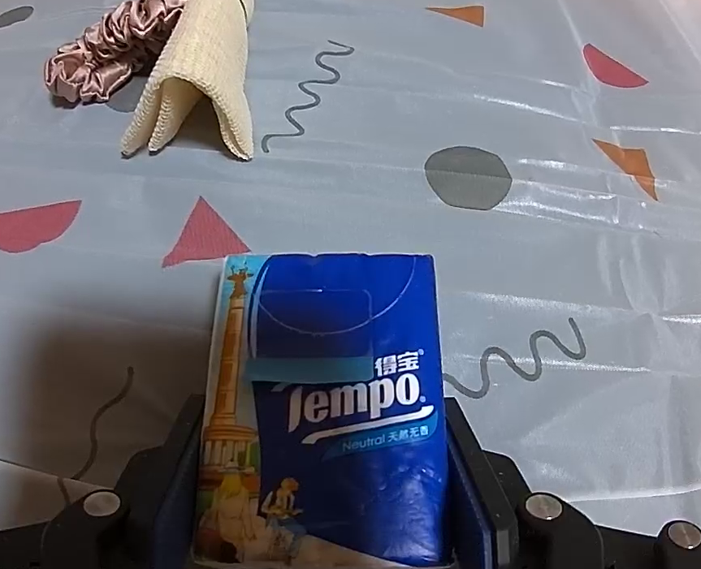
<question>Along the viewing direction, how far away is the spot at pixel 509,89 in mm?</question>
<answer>193 mm</answer>
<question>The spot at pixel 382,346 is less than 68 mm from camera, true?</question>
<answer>no</answer>
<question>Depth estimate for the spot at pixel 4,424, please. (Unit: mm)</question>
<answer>111 mm</answer>
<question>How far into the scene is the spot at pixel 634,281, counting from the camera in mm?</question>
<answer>148 mm</answer>
